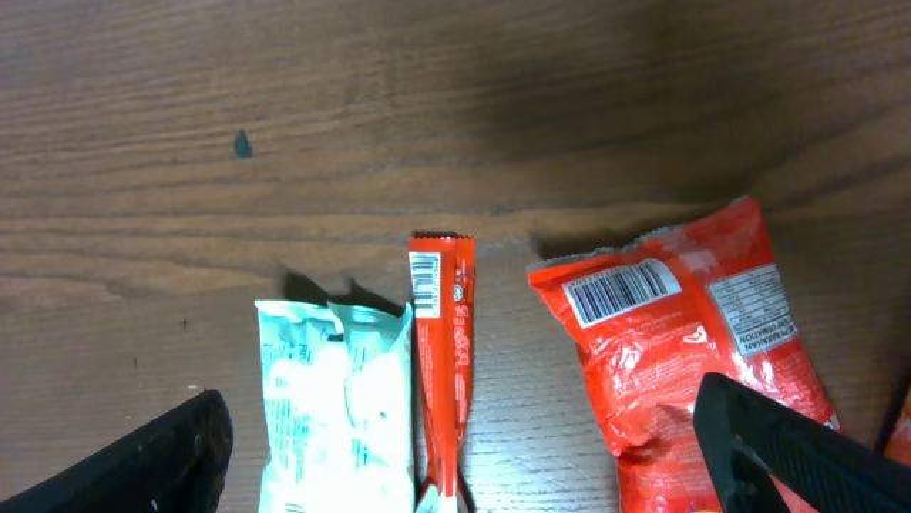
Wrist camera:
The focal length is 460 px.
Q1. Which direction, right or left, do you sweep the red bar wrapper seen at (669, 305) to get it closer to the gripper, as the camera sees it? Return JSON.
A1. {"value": "left"}

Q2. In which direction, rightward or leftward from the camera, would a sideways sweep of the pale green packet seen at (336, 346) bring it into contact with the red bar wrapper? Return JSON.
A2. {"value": "rightward"}

